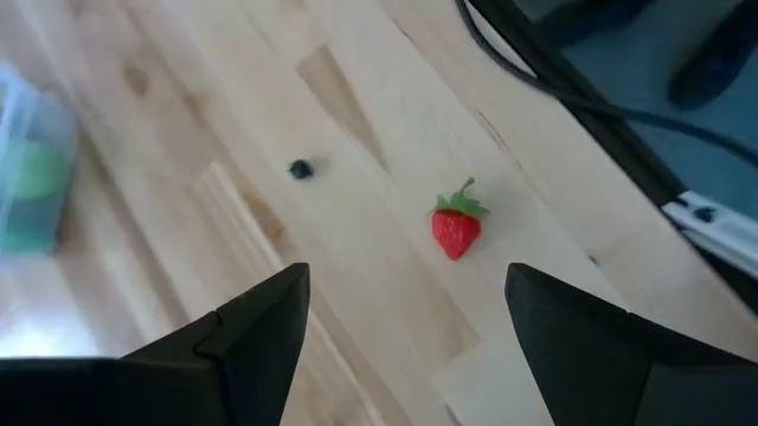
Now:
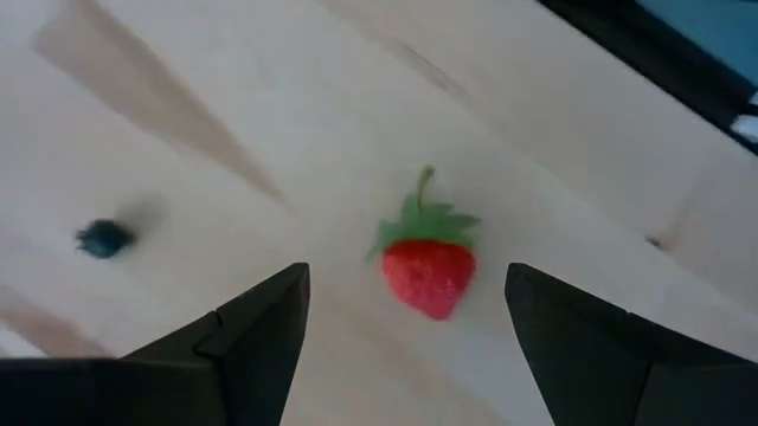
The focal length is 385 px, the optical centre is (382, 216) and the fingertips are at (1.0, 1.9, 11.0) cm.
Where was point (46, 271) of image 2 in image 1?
[267, 177]
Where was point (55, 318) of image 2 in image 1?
[264, 201]
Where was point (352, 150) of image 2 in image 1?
[434, 157]
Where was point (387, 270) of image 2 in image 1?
[433, 221]
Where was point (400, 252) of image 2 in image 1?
[443, 213]
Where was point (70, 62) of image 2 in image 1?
[309, 79]
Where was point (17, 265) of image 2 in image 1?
[255, 170]
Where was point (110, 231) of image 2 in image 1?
[305, 166]
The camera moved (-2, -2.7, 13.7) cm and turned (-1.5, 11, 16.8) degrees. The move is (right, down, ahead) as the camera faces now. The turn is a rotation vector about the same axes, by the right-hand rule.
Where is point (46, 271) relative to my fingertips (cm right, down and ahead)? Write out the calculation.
Match in image 1: (267, 177)
Lens distortion: small
With the camera's turn undone = (267, 177) rotated by (1.5, -11, -16.8) degrees = (172, 213)
Shift in x = 172 − 46 = 126 px
Pixels from centre = 172 − 382 = -210 px
Depth = (focal length × move right − pixels from centre × move ahead) / shift = (385 × (-2) − (-210) × 13.7) / 126 = (-770 − (-2877)) / 126 = 2107 / 126 = 16.7 cm
Right of the camera ≈ -14.8 cm
Down from the camera ≈ 2.4 cm
From the fingertips = (right, down, depth) − fingertips = (-14.8, 2.4, 16.7) − (1.0, 1.9, 11.0) = (-15.8, 0.5, 5.7) cm
If I closed now, would that point be between the fingertips? no
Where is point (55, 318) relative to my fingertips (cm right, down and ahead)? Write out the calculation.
Match in image 1: (264, 201)
Lens distortion: small
With the camera's turn undone = (264, 201) rotated by (1.5, -11, -16.8) degrees = (177, 238)
Shift in x = 177 − 55 = 122 px
Pixels from centre = 177 − 382 = -205 px
Depth = (focal length × move right − pixels from centre × move ahead) / shift = (385 × (-2) − (-205) × 13.7) / 122 = (-770 − (-2808.5)) / 122 = 2038.5 / 122 = 16.7 cm
Right of the camera ≈ -14.4 cm
Down from the camera ≈ 4.5 cm
From the fingertips = (right, down, depth) − fingertips = (-14.4, 4.5, 16.7) − (1.0, 1.9, 11.0) = (-15.4, 2.6, 5.7) cm
If I closed now, would that point be between the fingertips? no
